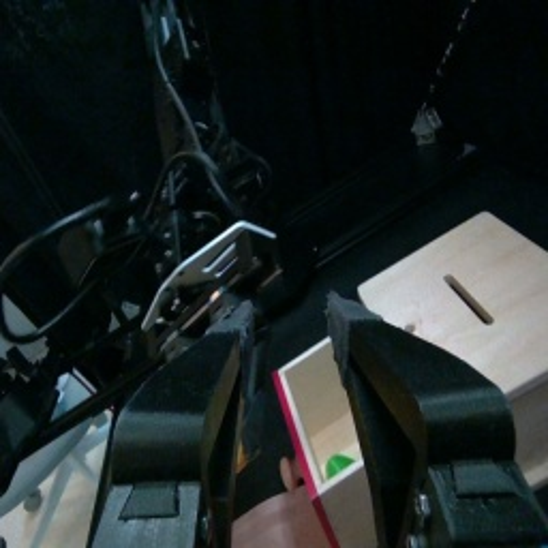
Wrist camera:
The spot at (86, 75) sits 0.65 metres from the camera.
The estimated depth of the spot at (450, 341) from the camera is 0.27 metres.
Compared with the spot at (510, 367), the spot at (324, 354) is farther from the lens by 0.11 metres.
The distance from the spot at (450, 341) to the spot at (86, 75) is 0.72 metres.
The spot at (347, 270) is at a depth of 0.59 metres.
